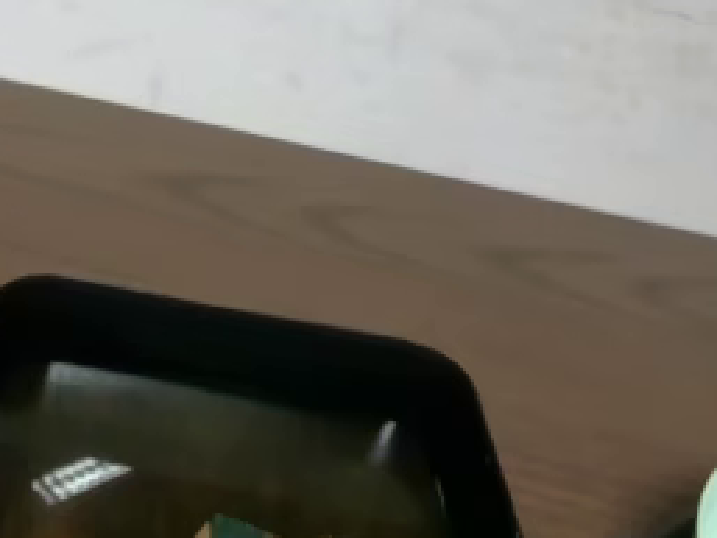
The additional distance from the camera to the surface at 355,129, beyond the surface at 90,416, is 273 millimetres.
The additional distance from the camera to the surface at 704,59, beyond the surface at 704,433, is 151 millimetres.
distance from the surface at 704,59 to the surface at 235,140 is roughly 298 millimetres
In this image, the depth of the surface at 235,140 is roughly 587 millimetres.
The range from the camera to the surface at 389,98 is 596 millimetres.
